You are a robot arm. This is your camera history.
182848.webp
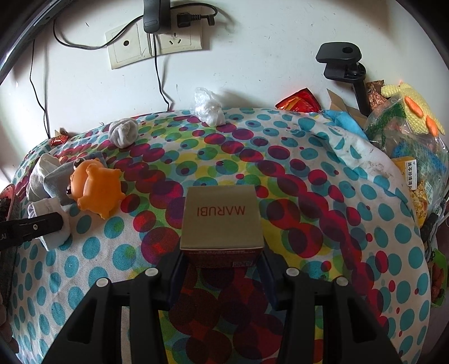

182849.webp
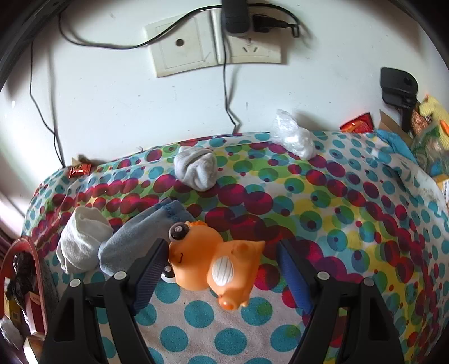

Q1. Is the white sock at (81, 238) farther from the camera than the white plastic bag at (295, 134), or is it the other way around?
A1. The white plastic bag

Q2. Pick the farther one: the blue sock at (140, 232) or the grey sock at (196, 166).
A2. The grey sock

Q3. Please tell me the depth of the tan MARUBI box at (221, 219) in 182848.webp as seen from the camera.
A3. 0.094 m

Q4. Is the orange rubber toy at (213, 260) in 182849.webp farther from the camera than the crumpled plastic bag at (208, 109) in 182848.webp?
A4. No

